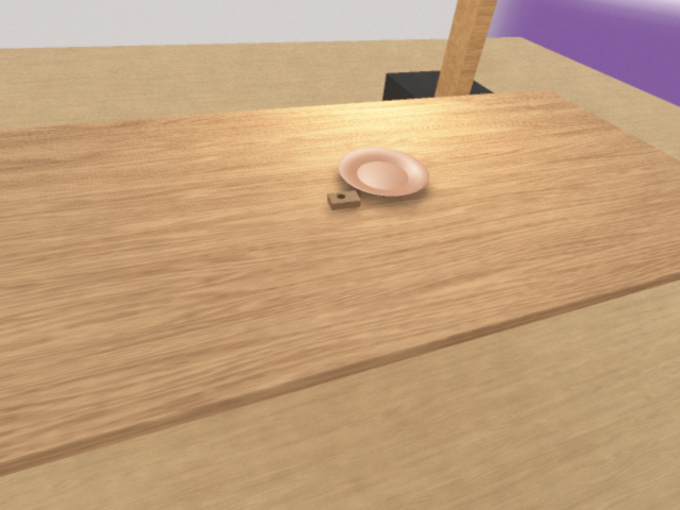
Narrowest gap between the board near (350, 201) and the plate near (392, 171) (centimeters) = 0.7 cm
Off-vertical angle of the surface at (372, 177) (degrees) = 90°
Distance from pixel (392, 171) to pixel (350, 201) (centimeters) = 17.5 cm
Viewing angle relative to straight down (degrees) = 46°
